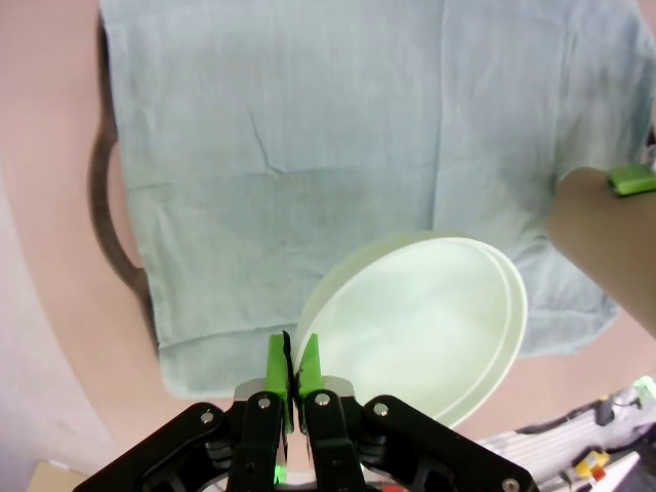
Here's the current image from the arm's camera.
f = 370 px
Could you estimate how far the spot at [9, 251] is from the camera, in cm? 106.3 centimeters
How far does the camera sit from the spot at [160, 244], in cm? 23.0 centimeters
Need depth of the spot at [510, 87] from the camera. Give it in cm. 20.9 centimeters
Range to the spot at [520, 86], in cm? 20.9 centimeters
Could you work out the distance between the spot at [509, 41] and the spot at [9, 251], in cm? 157.1 centimeters
Tell me if the spot at [509, 41] is beyond 9 centimeters from the camera. yes
Can you tell if the spot at [424, 52] is more than 9 centimeters away from the camera? yes
Depth reading at the spot at [290, 288], in cm? 25.5 centimeters
